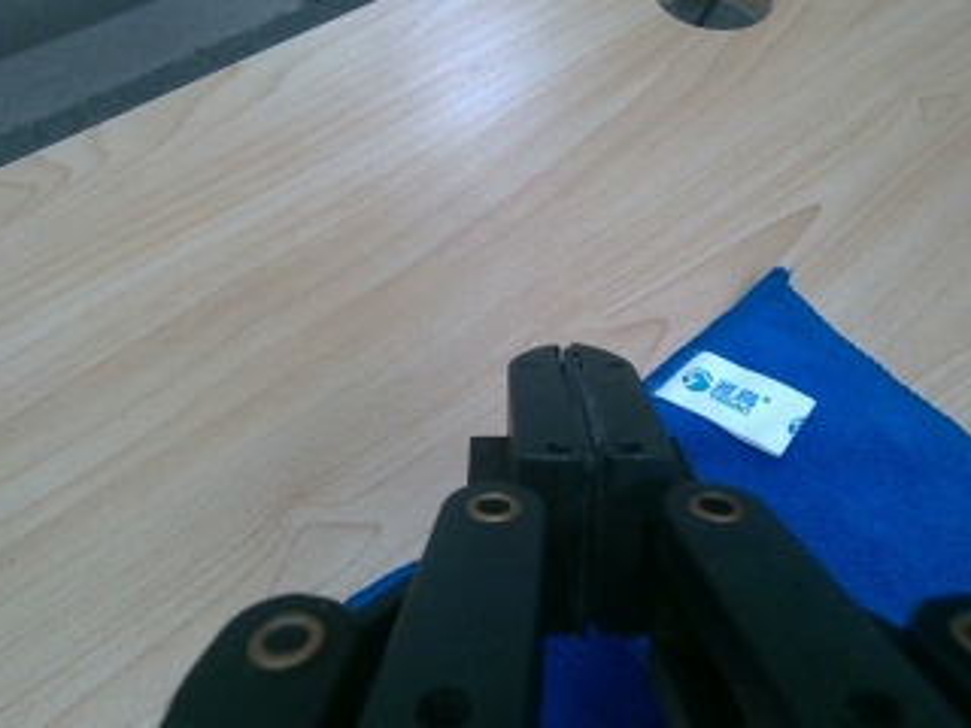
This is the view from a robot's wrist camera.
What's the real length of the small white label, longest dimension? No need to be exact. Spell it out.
thirty-four millimetres
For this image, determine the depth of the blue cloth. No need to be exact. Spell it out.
one hundred sixty-one millimetres
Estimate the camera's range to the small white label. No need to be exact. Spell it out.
one hundred seventy-six millimetres
